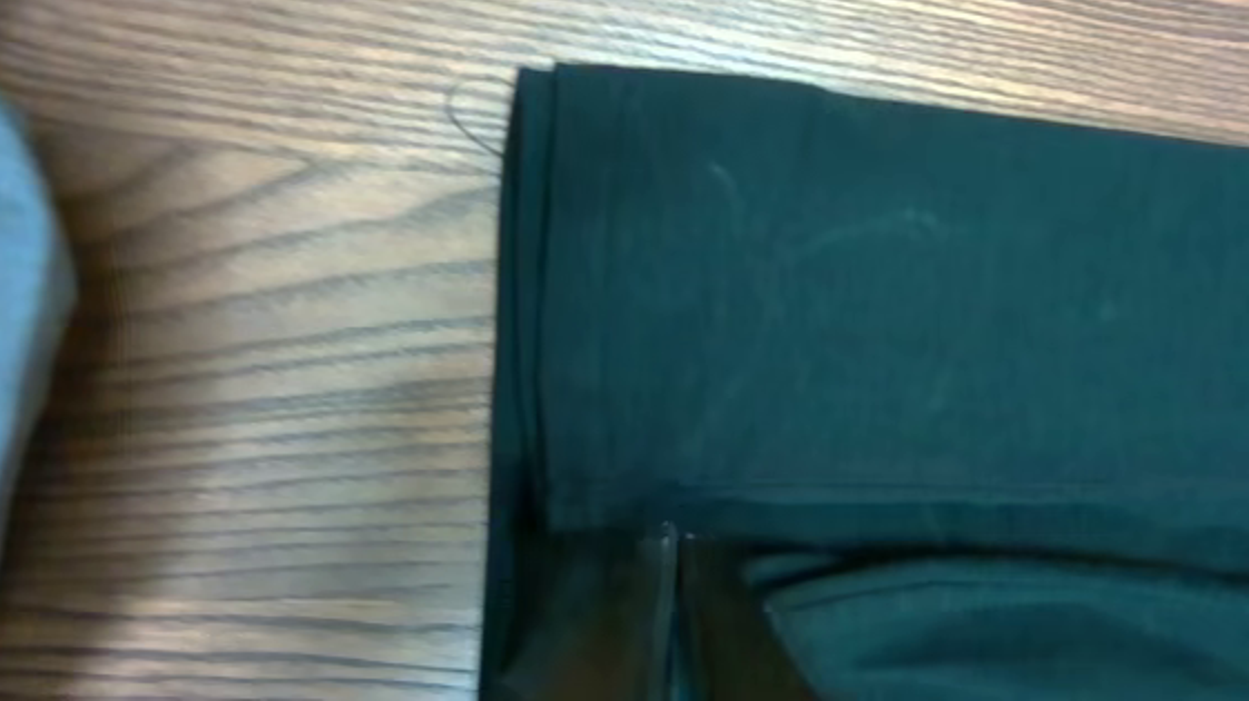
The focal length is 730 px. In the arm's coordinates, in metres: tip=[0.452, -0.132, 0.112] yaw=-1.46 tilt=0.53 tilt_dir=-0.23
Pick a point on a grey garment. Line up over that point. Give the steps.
Grey garment: at (18, 263)
Spot straight below the gripper: (600, 433)
Error right in the image ≈ -0.102 m
Error up in the image ≈ 0.041 m
Image right, in the arm's axes = (cos(yaw), sin(yaw)) = (cos(-1.46), sin(-1.46)) = (0.111, -0.994)
Image up, in the arm's axes = (-sin(yaw), cos(yaw)) = (0.994, 0.111)
Move = error right × image right + error up × image up = -0.102 × (0.111, -0.994) + 0.041 × (0.994, 0.111) = (0.029, 0.106) m
Target = tip + move = (0.452, -0.132) + (0.029, 0.106) = (0.481, -0.026) m
Length of the move = √(0.029² + 0.106²) = 0.110 m
Already lined up (within 0.02 m)? 0.110 ≥ 0.02, so no
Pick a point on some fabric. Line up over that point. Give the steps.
Fabric: at (962, 352)
Spot straight below the gripper: (600, 433)
Error right in the image ≈ 0.114 m
Error up in the image ≈ 0.024 m
Image right, in the arm's axes = (cos(yaw), sin(yaw)) = (cos(-1.46), sin(-1.46)) = (0.111, -0.994)
Image up, in the arm's axes = (-sin(yaw), cos(yaw)) = (0.994, 0.111)
Move = error right × image right + error up × image up = 0.114 × (0.111, -0.994) + 0.024 × (0.994, 0.111) = (0.037, -0.111) m
Target = tip + move = (0.452, -0.132) + (0.037, -0.111) = (0.489, -0.243) m
Length of the move = √(0.037² + (-0.111)²) = 0.117 m
Already lined up (within 0.02 m)? 0.117 ≥ 0.02, so no
